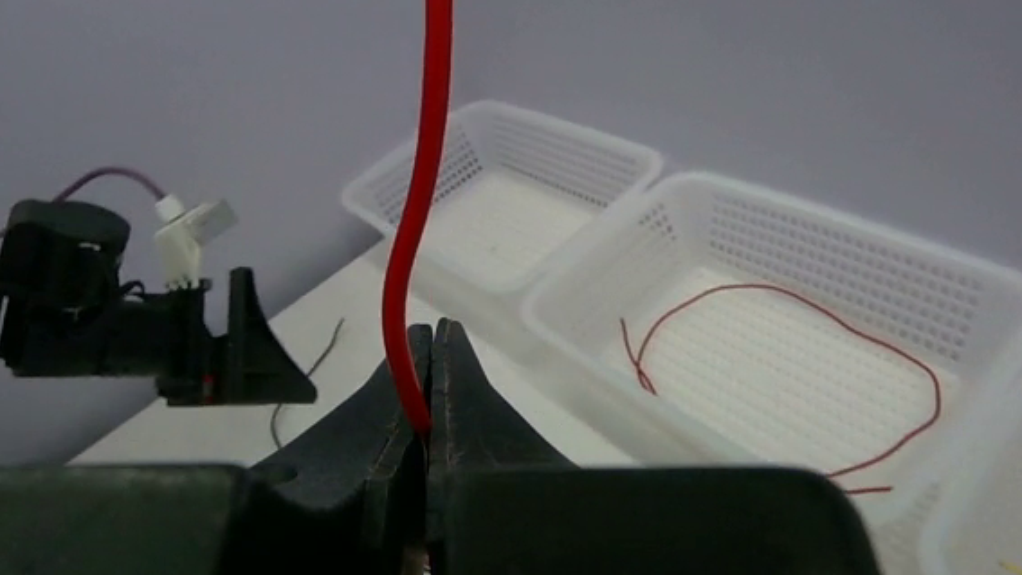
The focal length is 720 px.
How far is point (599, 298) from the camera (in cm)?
71.4
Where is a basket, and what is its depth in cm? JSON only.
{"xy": [765, 381], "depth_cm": 63.9}
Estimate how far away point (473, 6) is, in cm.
89.3
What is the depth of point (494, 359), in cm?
76.4
